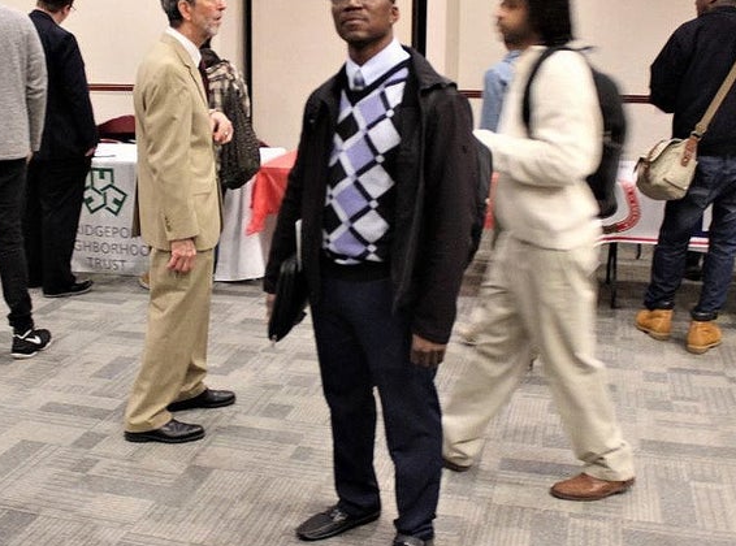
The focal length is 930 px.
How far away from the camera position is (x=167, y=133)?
2.53m

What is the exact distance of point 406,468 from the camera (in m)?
2.08

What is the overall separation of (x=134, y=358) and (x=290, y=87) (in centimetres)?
282

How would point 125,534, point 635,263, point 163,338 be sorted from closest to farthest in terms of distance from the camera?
1. point 125,534
2. point 163,338
3. point 635,263

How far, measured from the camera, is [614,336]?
3945 mm

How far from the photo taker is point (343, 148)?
192 cm

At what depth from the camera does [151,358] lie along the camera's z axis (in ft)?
9.08

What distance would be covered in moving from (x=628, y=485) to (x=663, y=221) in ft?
5.29

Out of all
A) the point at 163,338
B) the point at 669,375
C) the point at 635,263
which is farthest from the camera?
the point at 635,263

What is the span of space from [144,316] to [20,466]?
149 centimetres

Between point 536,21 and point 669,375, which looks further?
point 669,375

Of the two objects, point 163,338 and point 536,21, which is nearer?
point 536,21

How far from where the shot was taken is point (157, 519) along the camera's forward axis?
2.41 meters

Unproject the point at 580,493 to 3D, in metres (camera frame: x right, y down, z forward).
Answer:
(0.57, 0.59, 2.50)

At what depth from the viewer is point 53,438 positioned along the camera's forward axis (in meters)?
2.90

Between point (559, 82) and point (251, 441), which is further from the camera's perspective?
point (251, 441)

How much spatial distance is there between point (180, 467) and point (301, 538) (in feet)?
1.83

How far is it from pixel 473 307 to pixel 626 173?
93 centimetres

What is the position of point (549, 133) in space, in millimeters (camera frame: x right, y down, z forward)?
(422, -325, 2145)

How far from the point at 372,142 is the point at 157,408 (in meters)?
1.34

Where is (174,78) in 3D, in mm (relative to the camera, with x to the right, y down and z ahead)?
(-523, -527, 2521)

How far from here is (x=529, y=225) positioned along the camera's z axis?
2281 millimetres

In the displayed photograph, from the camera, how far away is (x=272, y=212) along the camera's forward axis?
4.57 metres
